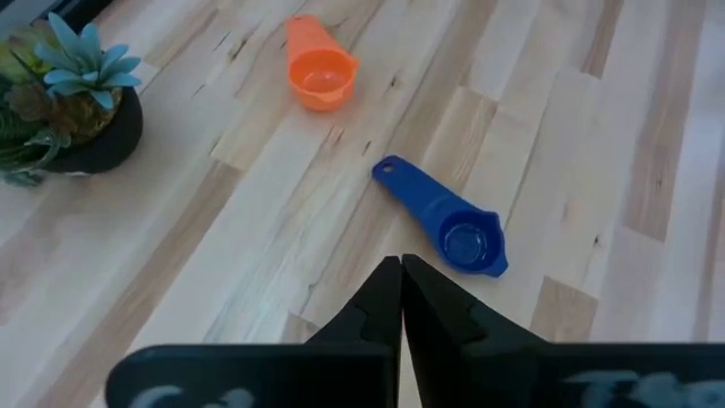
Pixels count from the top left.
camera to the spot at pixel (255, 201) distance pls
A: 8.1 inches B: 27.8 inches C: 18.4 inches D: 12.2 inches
D
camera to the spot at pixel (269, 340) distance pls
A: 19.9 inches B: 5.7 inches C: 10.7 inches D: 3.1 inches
C
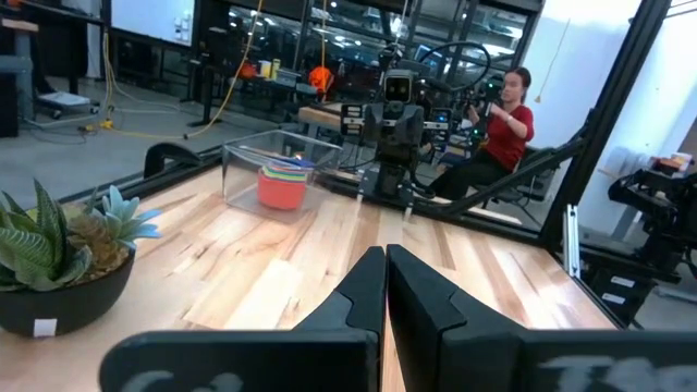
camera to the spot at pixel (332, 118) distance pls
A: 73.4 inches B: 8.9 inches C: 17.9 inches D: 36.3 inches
A
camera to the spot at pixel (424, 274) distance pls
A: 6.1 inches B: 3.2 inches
B
